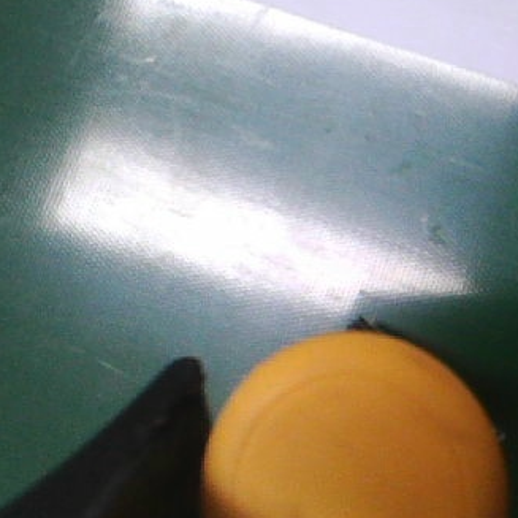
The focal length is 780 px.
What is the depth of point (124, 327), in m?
0.17
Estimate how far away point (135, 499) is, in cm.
8.0
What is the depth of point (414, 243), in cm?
17.1
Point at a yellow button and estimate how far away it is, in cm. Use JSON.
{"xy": [357, 474], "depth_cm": 9.7}
